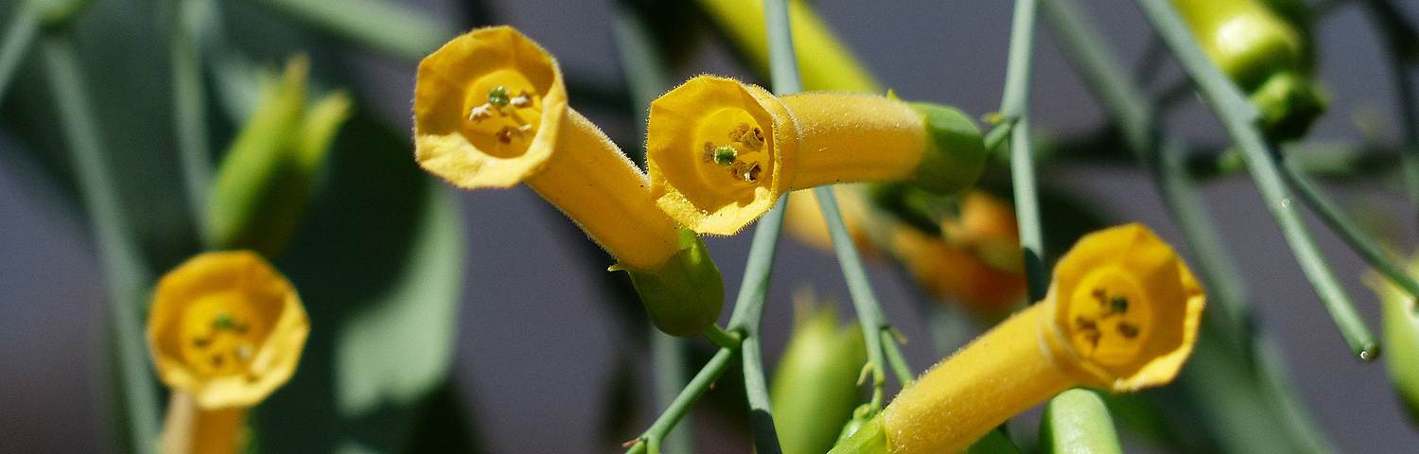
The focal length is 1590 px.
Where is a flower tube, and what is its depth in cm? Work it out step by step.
Location: (794, 149)
Endpoints: (646, 155), (981, 141)
Apparent size = √((981 - 646)² + (155 - 141)²) = 335 px
Actual size ≈ 2.2 cm
Distance = focal length × actual size / apparent size = 1590 × 2.2 / 335 = 10.4 cm
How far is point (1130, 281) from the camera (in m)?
0.105
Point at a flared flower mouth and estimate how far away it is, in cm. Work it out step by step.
Location: (1126, 308)
Endpoints: (1103, 230), (1149, 385)
Apparent size = √((1149 - 1103)² + (385 - 230)²) = 162 px
Actual size ≈ 1.1 cm
Distance = focal length × actual size / apparent size = 1590 × 1.1 / 162 = 10.8 cm
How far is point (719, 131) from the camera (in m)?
0.104
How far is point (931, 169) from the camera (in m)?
0.123
